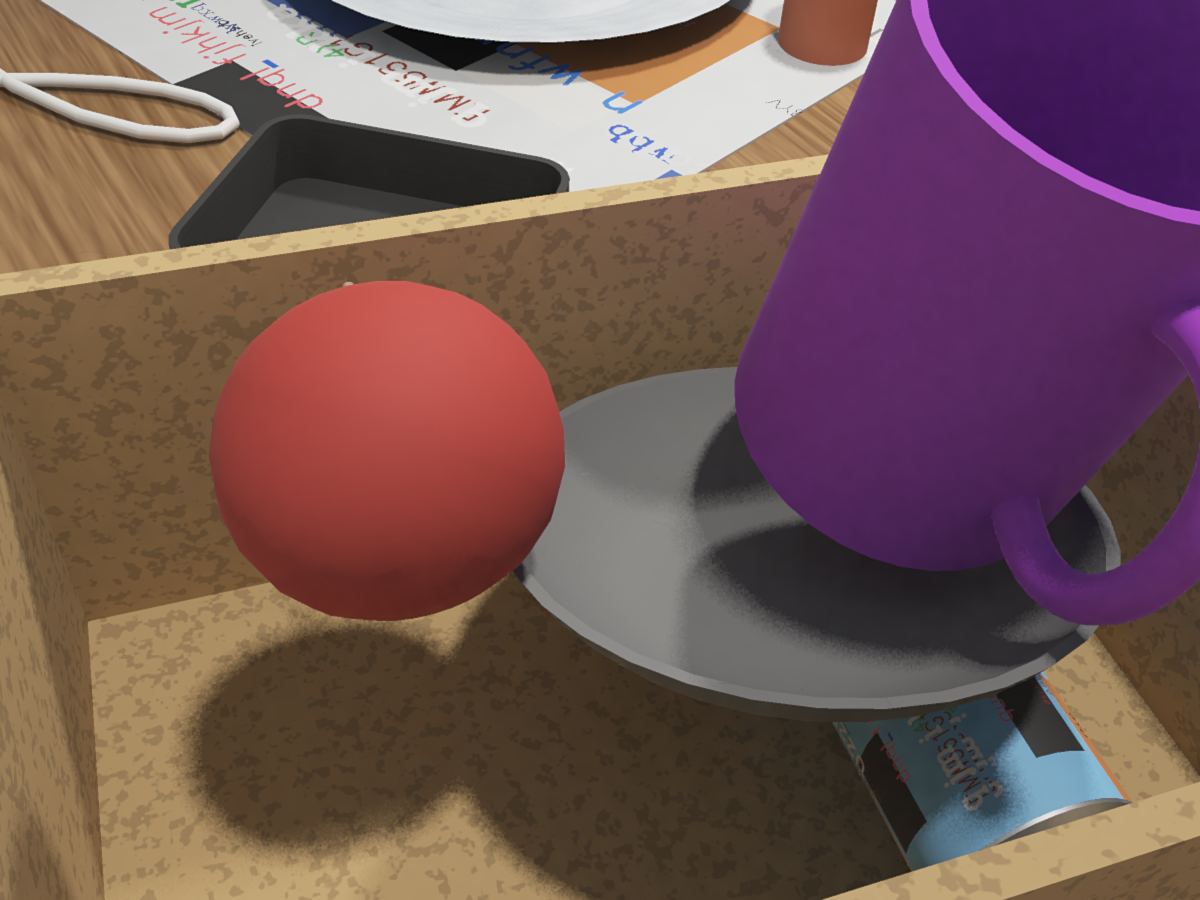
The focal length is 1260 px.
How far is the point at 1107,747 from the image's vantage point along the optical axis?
1.149 feet

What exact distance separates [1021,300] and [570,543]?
0.131m

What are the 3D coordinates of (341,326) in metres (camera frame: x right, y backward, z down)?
(-0.047, -0.231, -0.023)

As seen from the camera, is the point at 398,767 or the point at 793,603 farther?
the point at 398,767

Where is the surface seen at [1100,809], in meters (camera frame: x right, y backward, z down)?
(0.111, -0.279, 0.080)

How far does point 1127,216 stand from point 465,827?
0.219m

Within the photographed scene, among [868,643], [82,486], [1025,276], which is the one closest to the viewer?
[1025,276]

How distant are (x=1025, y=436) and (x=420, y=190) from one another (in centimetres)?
33.4

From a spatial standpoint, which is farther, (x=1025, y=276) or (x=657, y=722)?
(x=657, y=722)

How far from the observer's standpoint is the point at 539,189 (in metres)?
0.502

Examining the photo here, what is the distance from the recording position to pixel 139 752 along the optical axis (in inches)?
13.16

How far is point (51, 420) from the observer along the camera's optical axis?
1.019ft

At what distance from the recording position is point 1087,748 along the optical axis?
29.4 cm

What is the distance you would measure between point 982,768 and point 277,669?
19.1cm

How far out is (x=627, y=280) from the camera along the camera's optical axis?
339 mm

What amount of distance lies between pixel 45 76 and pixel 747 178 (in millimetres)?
386

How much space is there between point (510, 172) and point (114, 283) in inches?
9.23

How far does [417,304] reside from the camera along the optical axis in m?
0.236

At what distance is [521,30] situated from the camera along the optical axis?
0.604 meters

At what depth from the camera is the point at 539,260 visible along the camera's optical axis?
32.5 centimetres

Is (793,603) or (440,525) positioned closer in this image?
(440,525)

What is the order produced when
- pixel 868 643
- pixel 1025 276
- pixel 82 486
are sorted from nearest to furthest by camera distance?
pixel 1025 276, pixel 868 643, pixel 82 486

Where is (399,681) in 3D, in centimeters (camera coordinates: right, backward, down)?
(-5.6, -35.4, 6.5)
